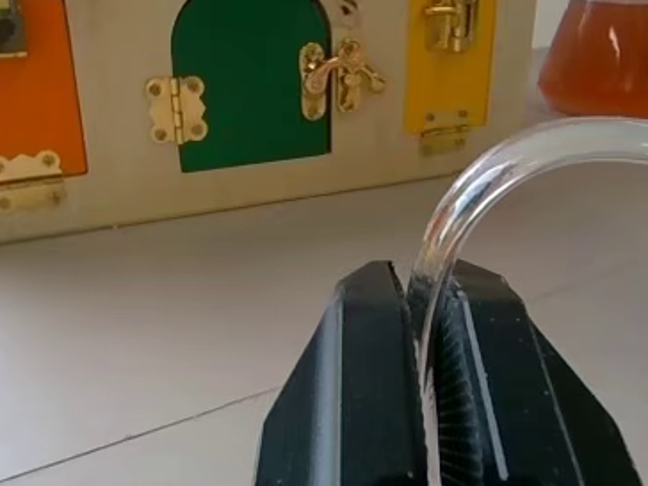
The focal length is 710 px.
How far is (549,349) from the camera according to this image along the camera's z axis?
2.87 inches

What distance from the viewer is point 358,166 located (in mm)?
335

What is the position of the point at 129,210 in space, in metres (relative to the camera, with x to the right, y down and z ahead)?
(-0.082, -0.014, 0.299)

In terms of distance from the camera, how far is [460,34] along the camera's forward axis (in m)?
0.32

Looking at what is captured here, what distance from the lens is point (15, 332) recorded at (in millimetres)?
230

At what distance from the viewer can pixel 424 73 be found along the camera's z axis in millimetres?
328

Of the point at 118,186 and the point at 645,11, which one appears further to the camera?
the point at 645,11

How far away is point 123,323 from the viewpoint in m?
0.23

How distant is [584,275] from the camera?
0.26 metres

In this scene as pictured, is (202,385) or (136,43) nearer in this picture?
(202,385)

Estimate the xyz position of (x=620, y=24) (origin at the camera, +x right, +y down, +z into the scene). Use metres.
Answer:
(0.182, -0.135, 0.423)

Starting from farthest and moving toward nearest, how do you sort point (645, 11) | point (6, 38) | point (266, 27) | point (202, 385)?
point (645, 11)
point (266, 27)
point (6, 38)
point (202, 385)

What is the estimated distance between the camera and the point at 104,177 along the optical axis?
0.29 meters

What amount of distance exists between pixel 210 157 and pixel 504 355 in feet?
0.81

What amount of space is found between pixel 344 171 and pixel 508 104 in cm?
9.4

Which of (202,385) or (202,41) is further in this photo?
(202,41)

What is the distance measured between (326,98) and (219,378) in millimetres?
152

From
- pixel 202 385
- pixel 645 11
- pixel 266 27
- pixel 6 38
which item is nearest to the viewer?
pixel 202 385

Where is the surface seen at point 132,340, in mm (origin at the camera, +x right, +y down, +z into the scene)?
(-61, 31, 226)

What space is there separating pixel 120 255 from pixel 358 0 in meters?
0.15

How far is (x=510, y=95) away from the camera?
35.3 cm

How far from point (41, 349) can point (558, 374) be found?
7.45 inches

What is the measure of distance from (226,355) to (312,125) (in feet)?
0.44
